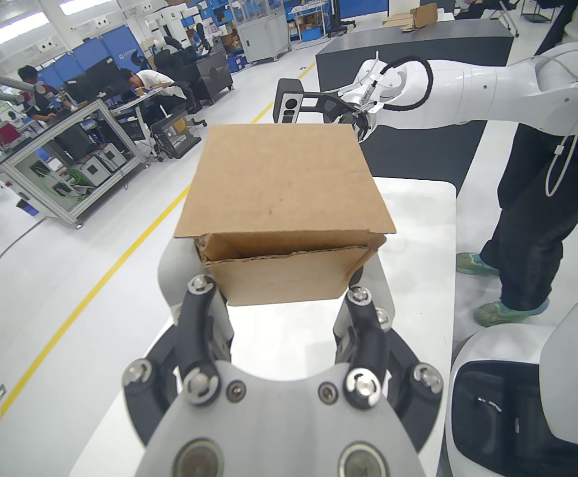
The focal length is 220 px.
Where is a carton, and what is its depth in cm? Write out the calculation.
Pixel: (280, 181)
Edges: (181, 216), (389, 213)
Apparent span = √((389 − 181)² + (216 − 213)²) = 208 px
Real span ≈ 8.3 cm
Depth = focal length × real span / apparent span = 220 × 8.3 / 208 = 8.8 cm
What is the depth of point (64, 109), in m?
2.306
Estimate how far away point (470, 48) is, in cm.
68.5
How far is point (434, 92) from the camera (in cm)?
31.7
